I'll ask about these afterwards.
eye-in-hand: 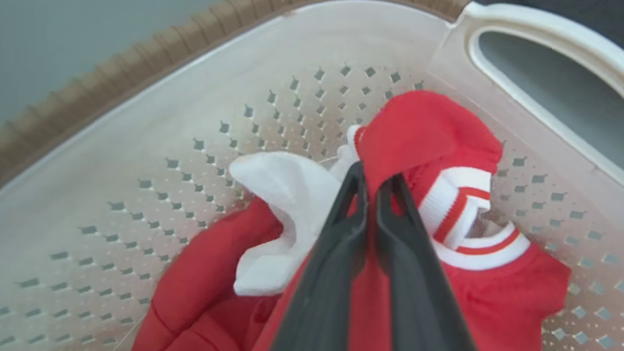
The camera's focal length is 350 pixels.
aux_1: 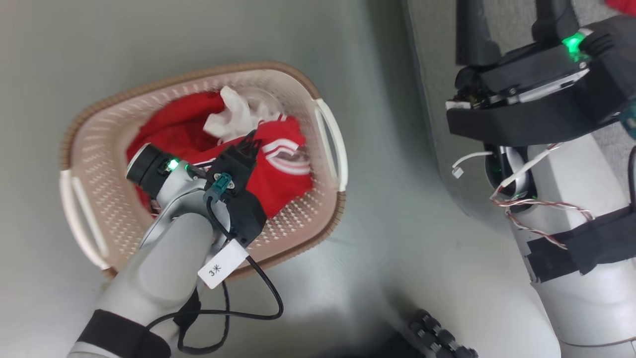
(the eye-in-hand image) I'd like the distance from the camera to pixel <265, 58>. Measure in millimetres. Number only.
141

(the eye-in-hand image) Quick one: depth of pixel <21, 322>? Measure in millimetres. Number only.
146

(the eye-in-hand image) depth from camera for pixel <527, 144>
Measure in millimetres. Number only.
143

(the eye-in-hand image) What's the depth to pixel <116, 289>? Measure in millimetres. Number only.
183

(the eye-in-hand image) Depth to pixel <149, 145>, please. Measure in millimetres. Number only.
138

